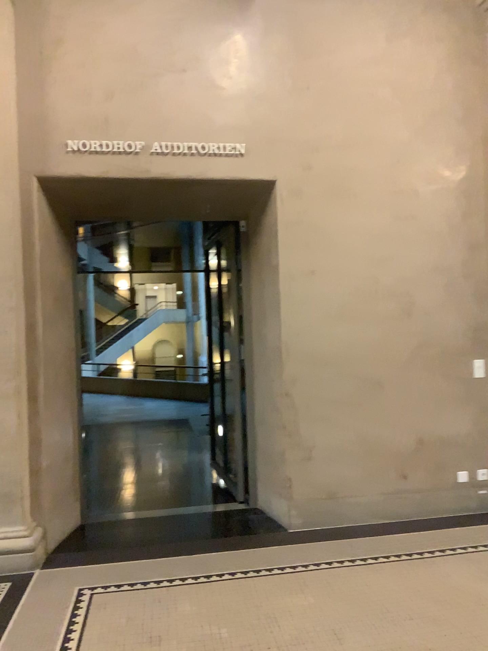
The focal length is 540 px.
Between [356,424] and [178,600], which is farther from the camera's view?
[356,424]

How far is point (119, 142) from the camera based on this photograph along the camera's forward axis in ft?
13.2

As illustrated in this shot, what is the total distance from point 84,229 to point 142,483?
2264 millimetres

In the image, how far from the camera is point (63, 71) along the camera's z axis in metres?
3.95

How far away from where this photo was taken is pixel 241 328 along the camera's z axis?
4680 millimetres

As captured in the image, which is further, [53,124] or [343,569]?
[53,124]

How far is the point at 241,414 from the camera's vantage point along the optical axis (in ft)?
15.7

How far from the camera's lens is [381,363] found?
169 inches

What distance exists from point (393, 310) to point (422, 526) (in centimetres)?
166

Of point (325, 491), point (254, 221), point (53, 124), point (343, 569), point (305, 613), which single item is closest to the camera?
point (305, 613)

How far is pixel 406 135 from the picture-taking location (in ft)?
14.3

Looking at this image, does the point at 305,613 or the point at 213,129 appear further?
the point at 213,129

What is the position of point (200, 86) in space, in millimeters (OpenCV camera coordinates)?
(-320, -1760, 4109)

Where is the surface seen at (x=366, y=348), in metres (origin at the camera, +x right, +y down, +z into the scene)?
(0.97, 0.24, 4.28)

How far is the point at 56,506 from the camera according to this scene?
13.2 feet

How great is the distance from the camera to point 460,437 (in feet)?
14.3

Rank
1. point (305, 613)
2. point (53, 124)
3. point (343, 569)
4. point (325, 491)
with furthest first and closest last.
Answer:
point (325, 491), point (53, 124), point (343, 569), point (305, 613)

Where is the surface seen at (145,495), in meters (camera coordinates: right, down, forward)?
(-0.86, 1.56, 4.76)

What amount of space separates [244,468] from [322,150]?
2755 mm

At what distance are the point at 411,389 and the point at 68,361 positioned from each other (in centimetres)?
277

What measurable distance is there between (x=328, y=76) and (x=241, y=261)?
1.63 meters

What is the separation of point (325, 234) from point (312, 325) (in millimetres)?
727

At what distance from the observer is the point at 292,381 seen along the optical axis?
13.6ft
